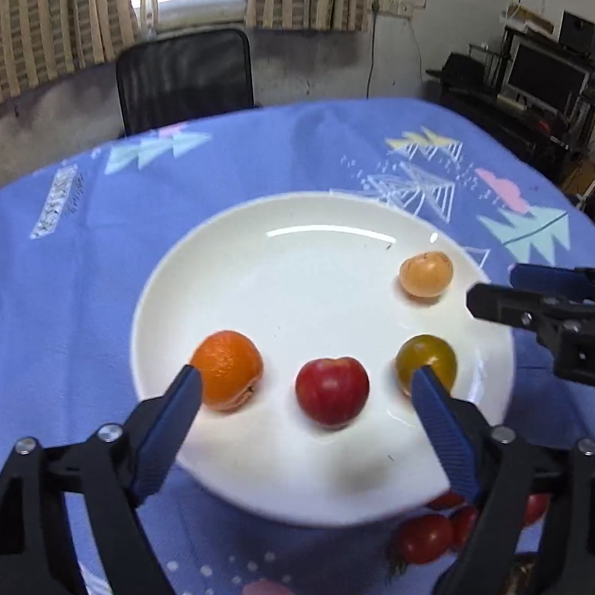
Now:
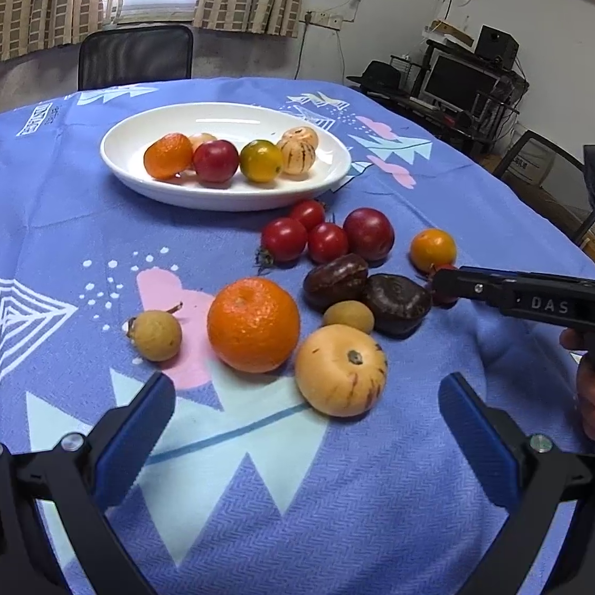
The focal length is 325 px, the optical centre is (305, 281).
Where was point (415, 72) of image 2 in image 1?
[496, 63]
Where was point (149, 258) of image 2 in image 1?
[251, 566]
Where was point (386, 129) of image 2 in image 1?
[514, 192]
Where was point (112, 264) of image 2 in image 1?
[206, 571]
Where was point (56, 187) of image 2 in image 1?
[88, 392]
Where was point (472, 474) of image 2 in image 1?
out of view
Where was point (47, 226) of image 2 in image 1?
hidden
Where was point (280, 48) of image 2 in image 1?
[348, 43]
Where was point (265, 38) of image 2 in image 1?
[330, 34]
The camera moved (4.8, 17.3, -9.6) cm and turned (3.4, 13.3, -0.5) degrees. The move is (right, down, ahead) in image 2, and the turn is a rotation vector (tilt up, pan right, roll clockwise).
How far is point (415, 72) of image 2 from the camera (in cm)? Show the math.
Same point in image 1: (496, 63)
Lens distortion: too large to triangulate
Estimated depth ≈ 148.8 cm
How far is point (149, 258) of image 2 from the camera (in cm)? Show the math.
Same point in image 1: (251, 566)
Lens distortion: too large to triangulate
Estimated depth ≈ 19.8 cm
